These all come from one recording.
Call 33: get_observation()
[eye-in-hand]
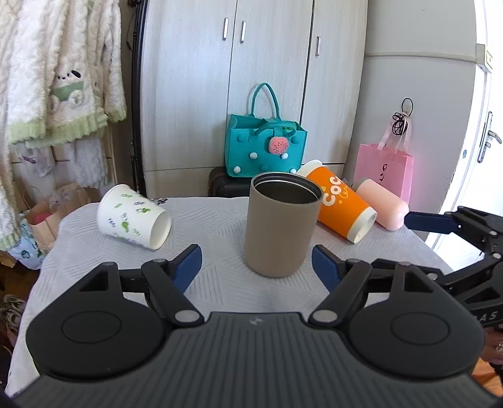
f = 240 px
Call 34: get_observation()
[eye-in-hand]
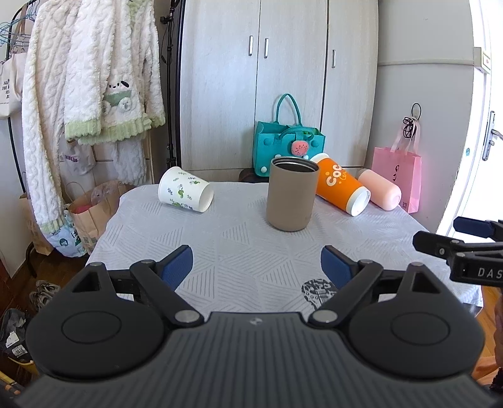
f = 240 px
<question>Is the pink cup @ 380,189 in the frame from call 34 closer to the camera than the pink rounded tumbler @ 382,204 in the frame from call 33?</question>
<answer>nope</answer>
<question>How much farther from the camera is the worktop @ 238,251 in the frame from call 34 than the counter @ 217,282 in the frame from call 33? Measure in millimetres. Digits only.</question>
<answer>75</answer>
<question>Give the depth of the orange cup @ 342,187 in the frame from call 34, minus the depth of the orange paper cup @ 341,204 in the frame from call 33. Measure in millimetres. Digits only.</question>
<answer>96</answer>
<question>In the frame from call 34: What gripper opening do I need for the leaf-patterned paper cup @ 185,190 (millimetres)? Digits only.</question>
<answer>60</answer>
